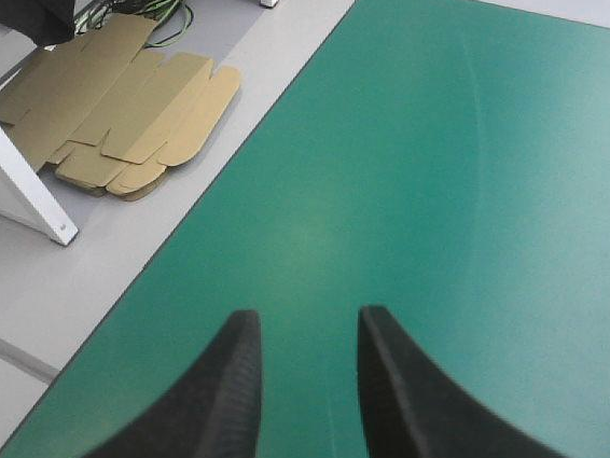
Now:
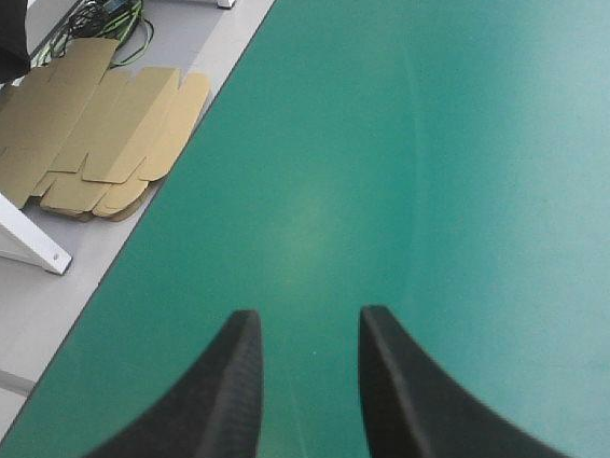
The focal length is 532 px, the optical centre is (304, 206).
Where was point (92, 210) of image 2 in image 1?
[105, 186]
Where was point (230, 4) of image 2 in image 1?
[272, 4]
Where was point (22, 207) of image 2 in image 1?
[37, 171]
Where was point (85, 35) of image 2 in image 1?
[125, 11]
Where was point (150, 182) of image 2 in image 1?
[168, 167]
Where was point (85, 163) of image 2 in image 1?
[106, 137]
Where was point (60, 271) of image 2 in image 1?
[65, 242]
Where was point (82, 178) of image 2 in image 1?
[101, 152]
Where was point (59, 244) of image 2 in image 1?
[68, 214]
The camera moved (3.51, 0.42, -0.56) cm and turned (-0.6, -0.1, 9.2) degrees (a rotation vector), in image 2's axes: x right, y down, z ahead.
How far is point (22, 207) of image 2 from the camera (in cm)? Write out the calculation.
In image 1: (37, 171)
Lens distortion: small
Without the rotation = (37, 171) rotated by (0.6, 0.1, -9.2) degrees = (35, 209)
Disparity in x = 35 − 22 = 13 px
Pixels from centre = 35 − 304 = -269 px
Depth = (focal length × move right − pixels from centre × move ahead) ÷ disparity = (532 × 3.51 − (-269) × (-0.56)) ÷ 13 = (1867.32 − 150.64) ÷ 13 = 1716.68 ÷ 13 = 132.1 cm
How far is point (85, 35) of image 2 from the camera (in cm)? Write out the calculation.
In image 1: (125, 11)
Lens distortion: small
Without the rotation = (125, 11) rotated by (0.6, 0.1, -9.2) degrees = (96, 36)
Disparity in x = 96 − 85 = 11 px
Pixels from centre = 96 − 304 = -208 px
Depth = (focal length × move right − pixels from centre × move ahead) ÷ disparity = (532 × 3.51 − (-208) × (-0.56)) ÷ 11 = (1867.32 − 116.48) ÷ 11 = 1750.84 ÷ 11 = 159.2 cm
